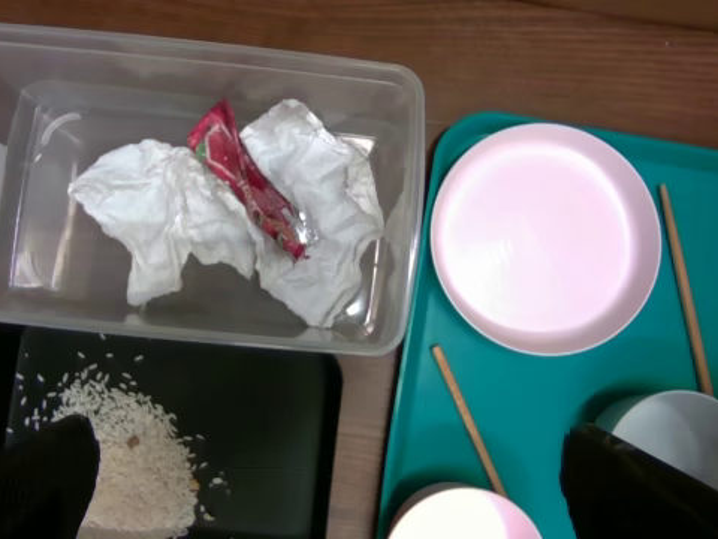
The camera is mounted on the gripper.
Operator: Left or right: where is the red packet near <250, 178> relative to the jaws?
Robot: left
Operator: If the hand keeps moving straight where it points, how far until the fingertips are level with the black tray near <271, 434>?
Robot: 22.1 centimeters
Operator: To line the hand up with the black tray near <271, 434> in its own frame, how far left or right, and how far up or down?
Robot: left: 4.9 centimeters, down: 21.7 centimeters
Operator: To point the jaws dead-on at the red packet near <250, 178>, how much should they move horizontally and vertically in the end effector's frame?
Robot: left: 6.1 centimeters, down: 2.6 centimeters
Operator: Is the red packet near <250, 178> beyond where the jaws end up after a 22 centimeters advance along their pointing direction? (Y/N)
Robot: Y
